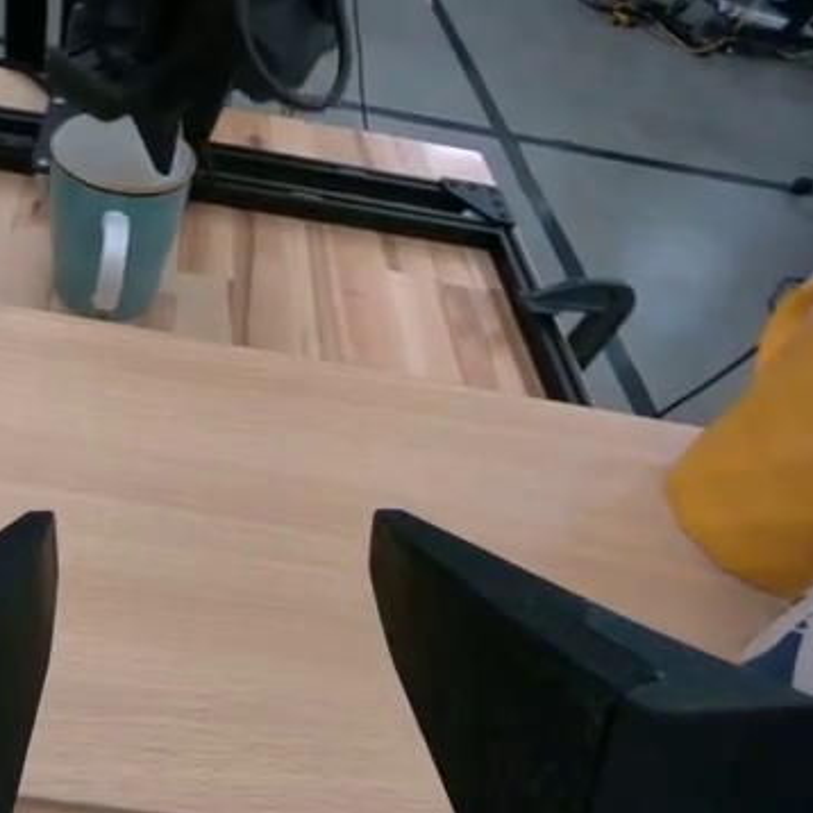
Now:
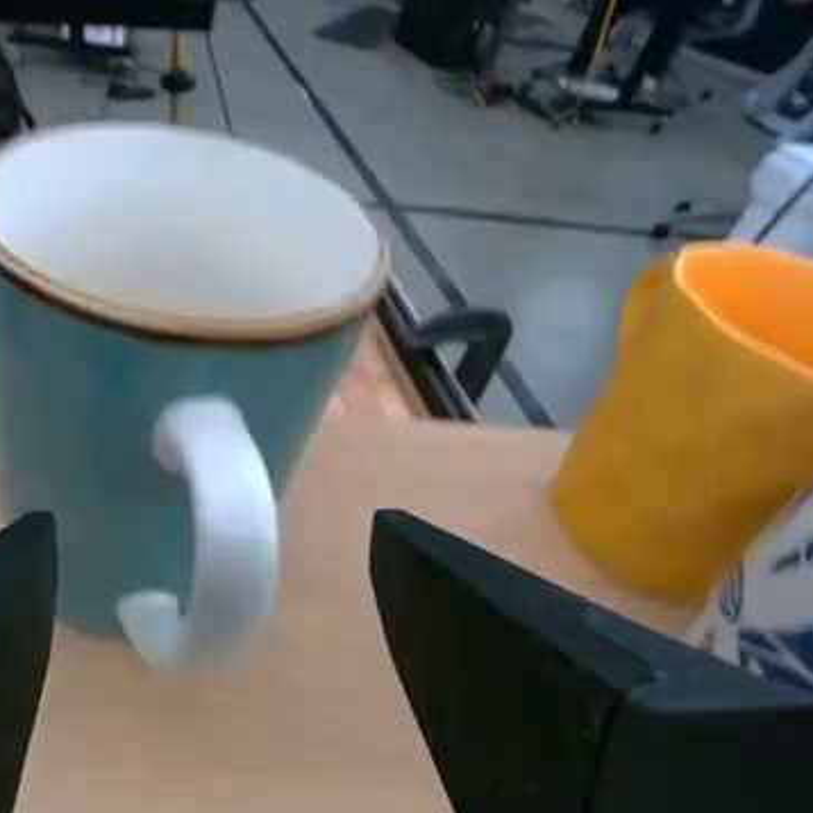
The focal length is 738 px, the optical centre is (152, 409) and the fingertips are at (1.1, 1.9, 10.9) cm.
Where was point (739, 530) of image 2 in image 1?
out of view
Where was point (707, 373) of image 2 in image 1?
out of view
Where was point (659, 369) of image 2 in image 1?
[797, 391]
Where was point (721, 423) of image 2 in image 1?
out of view
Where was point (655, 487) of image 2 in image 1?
[771, 492]
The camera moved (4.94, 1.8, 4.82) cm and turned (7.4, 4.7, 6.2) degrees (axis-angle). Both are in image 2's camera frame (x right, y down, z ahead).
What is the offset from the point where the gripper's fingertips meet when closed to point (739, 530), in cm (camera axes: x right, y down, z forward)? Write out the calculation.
Match in image 1: out of view, so can't triangulate
Depth: about 22.5 cm
Right of the camera: about 18.1 cm
Down from the camera: about 3.7 cm
Offset = (right, down, depth) - fingertips = (18.1, 3.7, 22.5) - (1.1, 1.9, 10.9) = (17.0, 1.8, 11.6) cm
Would the fingertips close on that exact spot? no
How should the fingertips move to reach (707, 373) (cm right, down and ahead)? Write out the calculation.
Match in image 1: out of view, so can't triangulate
Depth: about 21.3 cm
Right of the camera: about 16.2 cm
Down from the camera: about -1.1 cm
Offset = (right, down, depth) - fingertips = (16.2, -1.1, 21.3) - (1.1, 1.9, 10.9) = (15.1, -3.0, 10.4) cm
Would the fingertips close on that exact spot? no
